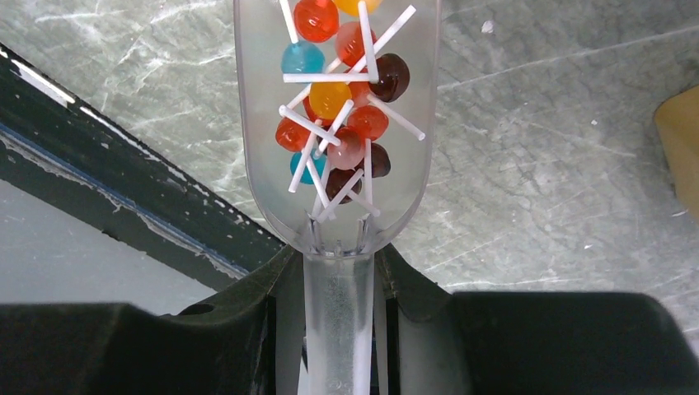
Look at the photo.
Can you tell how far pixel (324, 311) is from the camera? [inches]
Depth: 4.7 in.
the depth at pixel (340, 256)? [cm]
11.8 cm or so.
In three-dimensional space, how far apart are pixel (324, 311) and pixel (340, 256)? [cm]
I'd say 2.0 cm.
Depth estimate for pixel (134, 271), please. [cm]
Around 36.2 cm.
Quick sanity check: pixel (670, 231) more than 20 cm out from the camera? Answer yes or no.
yes
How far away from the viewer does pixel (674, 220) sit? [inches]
I'd estimate 11.1 in.
